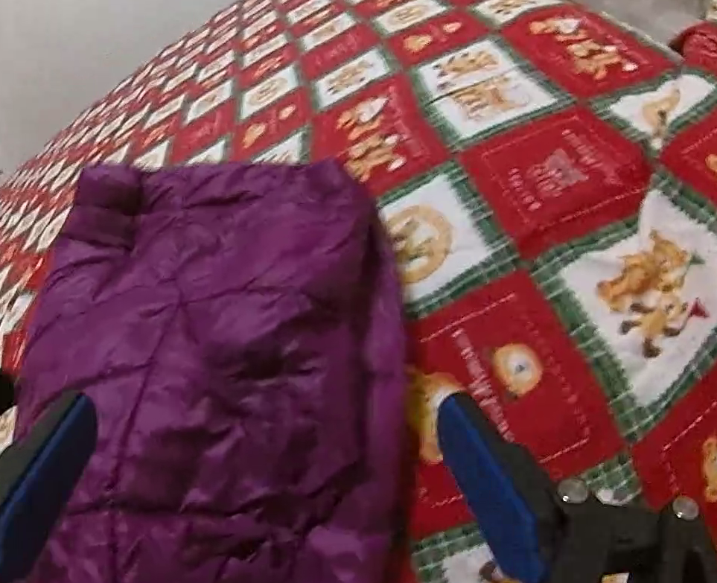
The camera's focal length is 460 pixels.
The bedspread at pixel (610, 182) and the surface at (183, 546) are 237 millimetres apart.
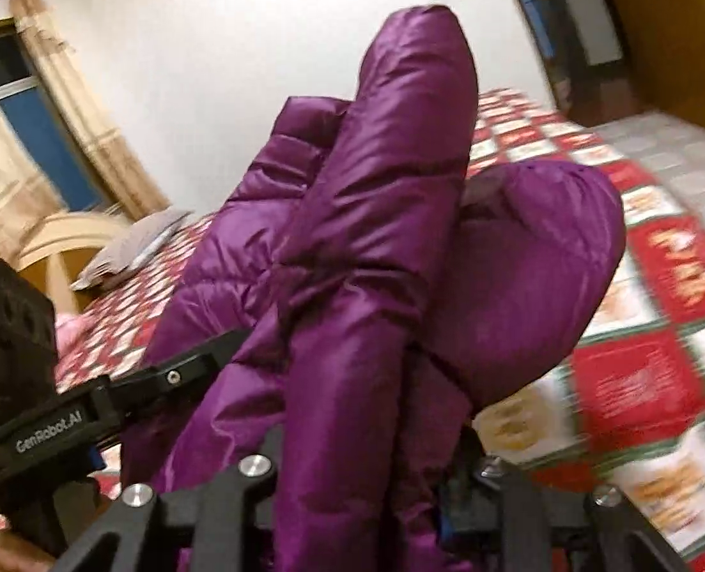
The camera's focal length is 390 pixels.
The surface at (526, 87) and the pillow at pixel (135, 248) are 2084 millimetres apart.
